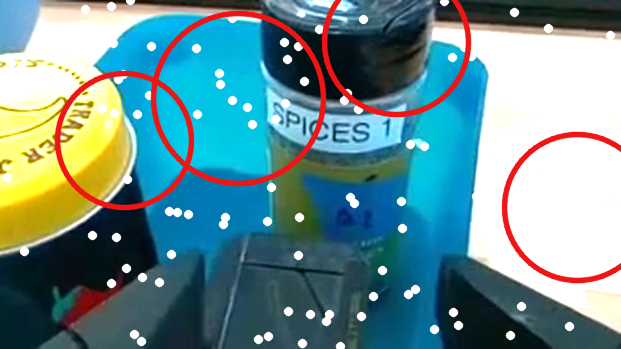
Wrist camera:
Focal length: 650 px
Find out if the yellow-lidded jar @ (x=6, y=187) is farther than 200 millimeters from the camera Nope
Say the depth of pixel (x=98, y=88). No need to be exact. 123 millimeters, roughly.
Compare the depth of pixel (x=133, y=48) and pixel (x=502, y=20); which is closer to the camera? That's pixel (x=133, y=48).
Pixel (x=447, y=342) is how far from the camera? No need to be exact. 101 millimeters.
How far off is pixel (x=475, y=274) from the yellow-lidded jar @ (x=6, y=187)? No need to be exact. Looks like 76 millimeters.
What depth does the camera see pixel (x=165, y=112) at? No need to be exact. Somewhere near 248 millimeters.
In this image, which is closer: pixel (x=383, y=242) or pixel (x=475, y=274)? Pixel (x=475, y=274) is nearer the lens.
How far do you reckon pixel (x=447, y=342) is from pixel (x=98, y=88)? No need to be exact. approx 79 millimeters
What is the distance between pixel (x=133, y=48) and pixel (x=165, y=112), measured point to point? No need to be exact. My estimate is 29 millimeters.
